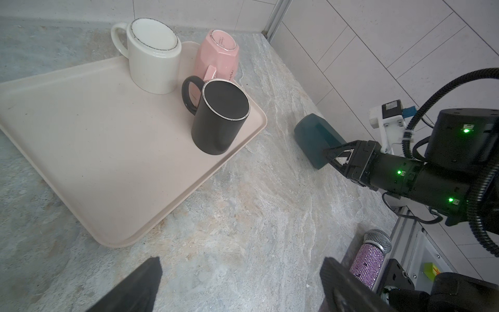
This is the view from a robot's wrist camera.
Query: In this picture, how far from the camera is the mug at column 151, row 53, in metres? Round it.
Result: 0.27 m
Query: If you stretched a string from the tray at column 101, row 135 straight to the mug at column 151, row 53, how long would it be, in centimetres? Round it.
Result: 14 cm
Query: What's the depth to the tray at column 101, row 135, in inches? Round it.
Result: 10 in
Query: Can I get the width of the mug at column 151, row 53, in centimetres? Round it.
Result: 9 cm
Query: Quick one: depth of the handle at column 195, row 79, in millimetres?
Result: 281 mm
